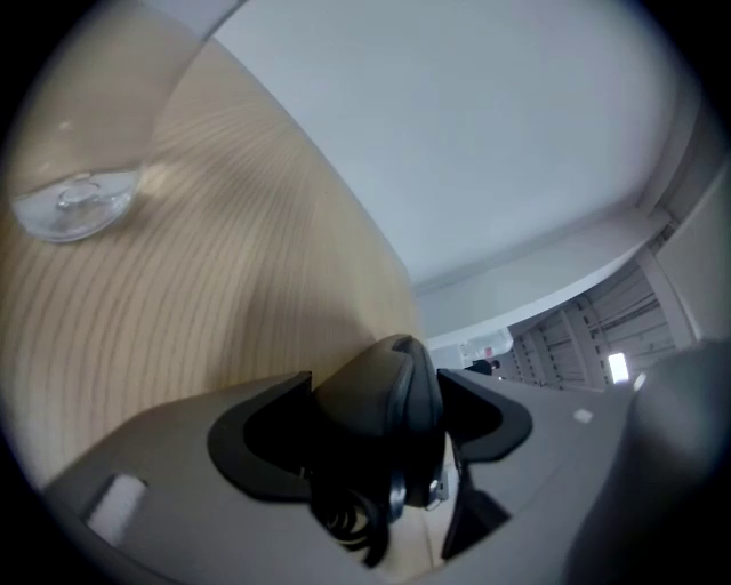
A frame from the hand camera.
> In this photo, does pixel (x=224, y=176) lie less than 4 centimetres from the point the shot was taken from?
no
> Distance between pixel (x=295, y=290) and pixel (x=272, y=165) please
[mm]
138
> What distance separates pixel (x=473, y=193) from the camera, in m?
0.409
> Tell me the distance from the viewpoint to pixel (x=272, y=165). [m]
0.141
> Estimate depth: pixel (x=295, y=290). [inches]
5.0
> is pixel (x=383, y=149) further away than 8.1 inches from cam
yes
